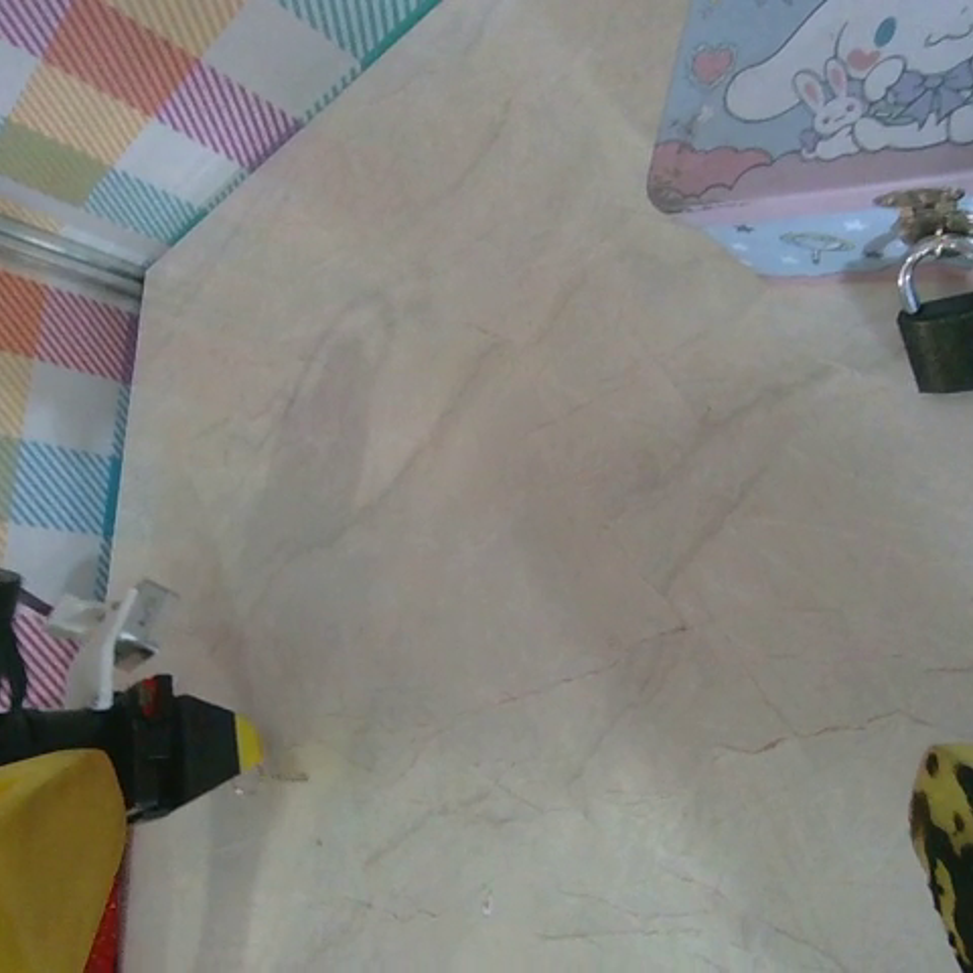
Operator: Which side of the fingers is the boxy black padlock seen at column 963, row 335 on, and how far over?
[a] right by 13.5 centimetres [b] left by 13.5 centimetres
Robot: a
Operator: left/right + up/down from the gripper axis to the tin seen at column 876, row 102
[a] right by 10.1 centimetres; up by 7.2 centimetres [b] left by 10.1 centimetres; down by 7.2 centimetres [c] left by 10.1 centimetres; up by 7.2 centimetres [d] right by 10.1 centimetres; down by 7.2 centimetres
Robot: a
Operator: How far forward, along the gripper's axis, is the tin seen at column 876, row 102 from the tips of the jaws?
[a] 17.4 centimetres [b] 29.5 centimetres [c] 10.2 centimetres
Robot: a
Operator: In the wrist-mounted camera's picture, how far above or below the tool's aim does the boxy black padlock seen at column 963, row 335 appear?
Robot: Up by 1.0 centimetres
